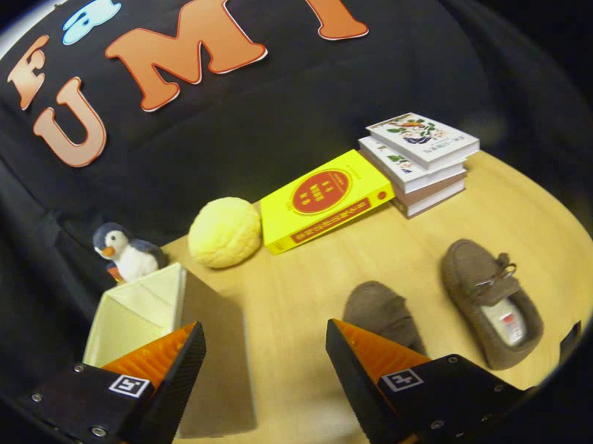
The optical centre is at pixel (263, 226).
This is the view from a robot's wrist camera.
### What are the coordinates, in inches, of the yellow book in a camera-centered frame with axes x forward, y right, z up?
(17.5, 6.0, 3.3)

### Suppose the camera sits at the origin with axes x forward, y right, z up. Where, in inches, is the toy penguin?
(21.5, -12.6, -3.7)

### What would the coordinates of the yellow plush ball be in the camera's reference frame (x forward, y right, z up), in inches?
(17.8, -2.9, 0.1)

